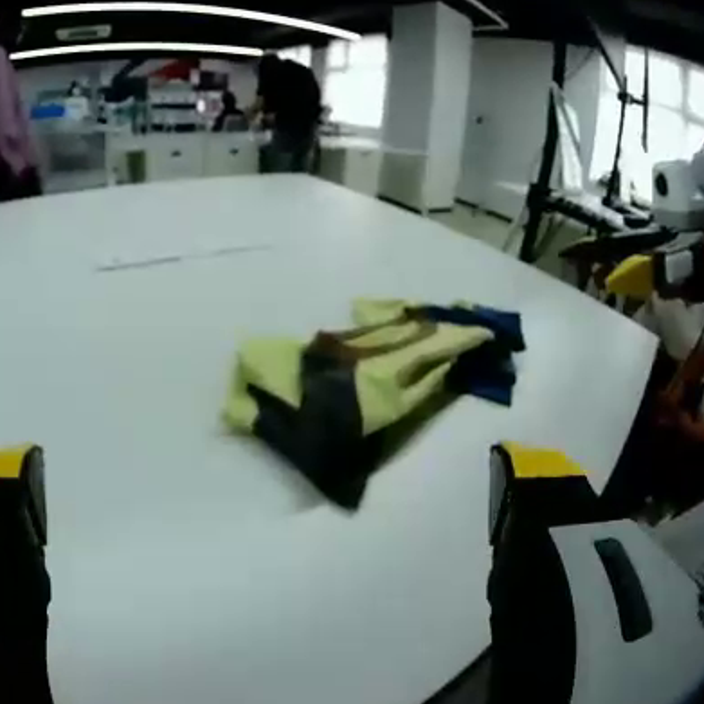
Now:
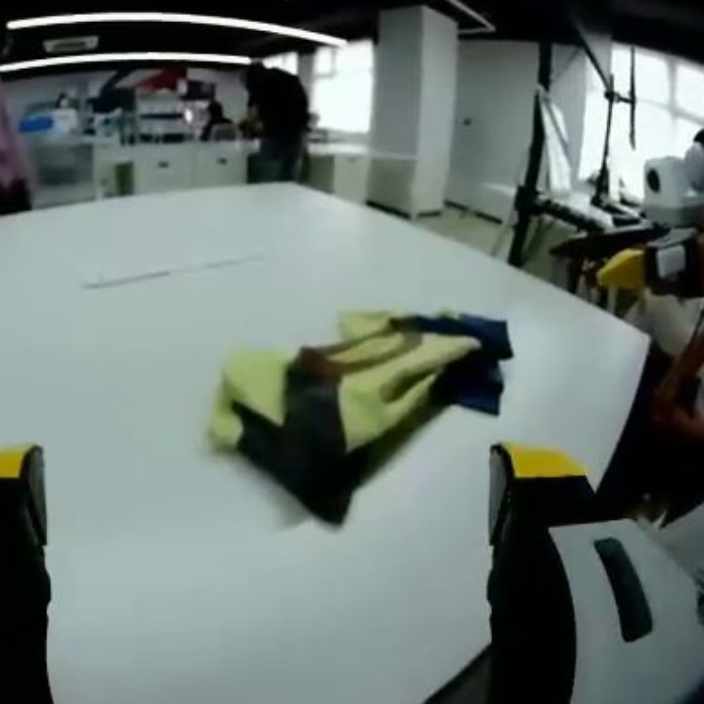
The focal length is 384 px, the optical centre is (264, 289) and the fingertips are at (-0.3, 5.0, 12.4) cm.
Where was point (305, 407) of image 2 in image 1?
[322, 389]
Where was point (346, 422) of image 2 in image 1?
[363, 405]
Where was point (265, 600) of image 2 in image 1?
[277, 586]
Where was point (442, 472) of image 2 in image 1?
[455, 460]
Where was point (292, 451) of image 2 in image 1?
[308, 433]
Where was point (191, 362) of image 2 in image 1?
[203, 346]
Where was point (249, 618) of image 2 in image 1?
[260, 605]
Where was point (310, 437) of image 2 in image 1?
[326, 419]
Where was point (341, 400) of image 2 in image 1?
[357, 383]
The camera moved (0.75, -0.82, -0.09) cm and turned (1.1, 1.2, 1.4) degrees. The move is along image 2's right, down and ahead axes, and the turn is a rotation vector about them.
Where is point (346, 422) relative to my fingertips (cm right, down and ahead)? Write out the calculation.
Match in image 1: (363, 405)
Lens distortion: too large to triangulate
Depth ≈ 24.4 cm
Right of the camera ≈ 5.5 cm
Down from the camera ≈ 8.9 cm
Offset = (right, down, depth) − fingertips = (5.5, 8.9, 24.4) − (-0.3, 5.0, 12.4) = (5.8, 3.9, 12.0) cm
Is that point where the fingertips would close? no
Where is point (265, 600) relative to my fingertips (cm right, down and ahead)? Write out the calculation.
Match in image 1: (277, 586)
Lens distortion: too large to triangulate
Depth ≈ 15.8 cm
Right of the camera ≈ 0.1 cm
Down from the camera ≈ 17.0 cm
Offset = (right, down, depth) − fingertips = (0.1, 17.0, 15.8) − (-0.3, 5.0, 12.4) = (0.4, 12.0, 3.4) cm
Is that point where the fingertips would close? no
